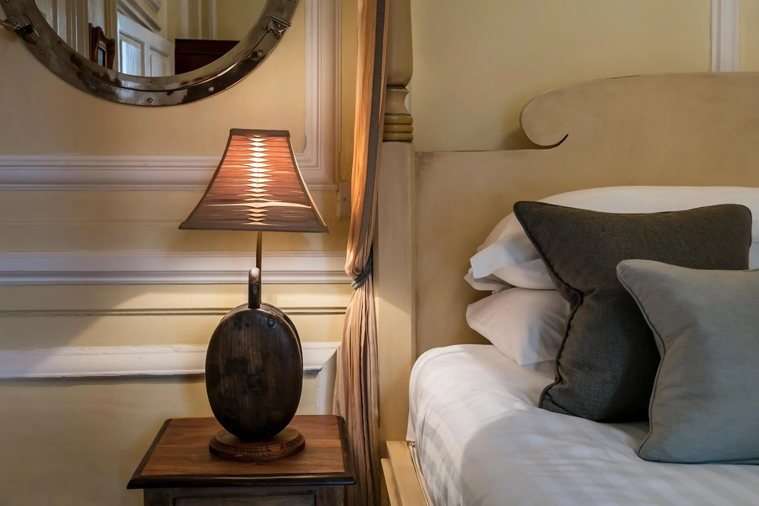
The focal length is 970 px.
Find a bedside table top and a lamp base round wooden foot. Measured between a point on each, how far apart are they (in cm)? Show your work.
Bedside table top: pixel (209, 469), depth ≈ 197.8 cm
Lamp base round wooden foot: pixel (257, 447), depth ≈ 203.1 cm
Difference in the image plane ≈ 9.9 cm
Depth difference = 203.1 - 197.8 = 5.3 cm
Distance = √(difference in the image plane² + depth difference²) = √(9.9² + 5.3²) = 11.2 cm
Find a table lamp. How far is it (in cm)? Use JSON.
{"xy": [256, 324], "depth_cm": 206.0}
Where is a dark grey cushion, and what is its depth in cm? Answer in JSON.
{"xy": [603, 302], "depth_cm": 184.9}
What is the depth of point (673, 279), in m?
1.73
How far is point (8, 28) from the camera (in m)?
2.45
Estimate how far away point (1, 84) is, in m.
2.48
